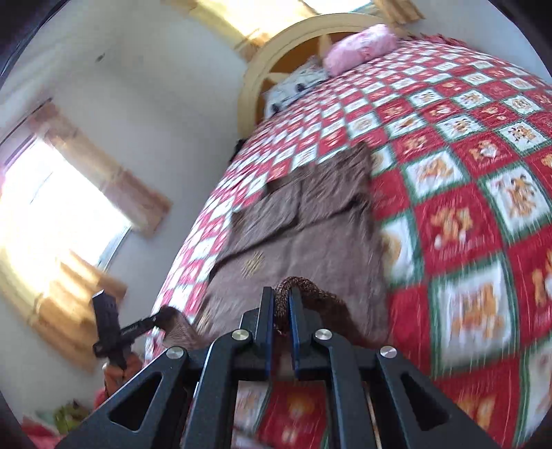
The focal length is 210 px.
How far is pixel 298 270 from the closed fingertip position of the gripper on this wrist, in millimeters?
190

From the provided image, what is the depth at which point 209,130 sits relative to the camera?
6.501 ft

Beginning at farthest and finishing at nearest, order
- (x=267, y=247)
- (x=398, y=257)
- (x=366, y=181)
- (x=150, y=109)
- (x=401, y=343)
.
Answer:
(x=150, y=109)
(x=267, y=247)
(x=366, y=181)
(x=398, y=257)
(x=401, y=343)

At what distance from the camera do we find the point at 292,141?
2.389 ft

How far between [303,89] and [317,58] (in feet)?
1.26

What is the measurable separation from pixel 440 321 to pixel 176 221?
1881 mm

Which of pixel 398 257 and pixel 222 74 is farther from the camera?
pixel 222 74

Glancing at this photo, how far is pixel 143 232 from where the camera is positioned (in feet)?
4.73

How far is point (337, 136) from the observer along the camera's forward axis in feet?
1.65

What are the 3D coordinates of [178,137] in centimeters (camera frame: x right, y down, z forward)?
(-105.7, -105.9, 189.4)

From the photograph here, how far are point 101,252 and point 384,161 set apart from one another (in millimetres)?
1799

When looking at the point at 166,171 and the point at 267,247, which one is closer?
the point at 267,247

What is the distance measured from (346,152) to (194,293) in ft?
1.70

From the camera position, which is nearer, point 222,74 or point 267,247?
point 267,247

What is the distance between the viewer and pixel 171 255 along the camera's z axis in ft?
5.28

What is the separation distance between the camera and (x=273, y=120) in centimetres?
131.8

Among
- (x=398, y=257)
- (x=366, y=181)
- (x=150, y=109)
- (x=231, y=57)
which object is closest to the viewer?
(x=398, y=257)

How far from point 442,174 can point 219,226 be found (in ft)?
2.16

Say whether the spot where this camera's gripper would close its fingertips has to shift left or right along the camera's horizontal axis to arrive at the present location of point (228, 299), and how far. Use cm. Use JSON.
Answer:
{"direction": "left", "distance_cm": 10.0}

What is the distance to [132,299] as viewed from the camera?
1280mm

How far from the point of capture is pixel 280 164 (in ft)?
2.12

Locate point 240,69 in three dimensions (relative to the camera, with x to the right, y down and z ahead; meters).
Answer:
(-0.332, -1.495, 1.438)

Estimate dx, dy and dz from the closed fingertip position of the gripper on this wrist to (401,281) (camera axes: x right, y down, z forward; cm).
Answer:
(12.8, 0.9, 6.2)

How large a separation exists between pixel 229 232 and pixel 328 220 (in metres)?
0.31

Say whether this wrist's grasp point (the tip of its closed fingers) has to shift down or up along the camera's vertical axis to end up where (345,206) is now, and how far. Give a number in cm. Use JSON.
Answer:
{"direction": "up", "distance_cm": 8.4}

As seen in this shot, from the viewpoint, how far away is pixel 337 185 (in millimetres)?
358

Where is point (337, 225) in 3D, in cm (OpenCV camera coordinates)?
(8.8, -1.9, 30.7)
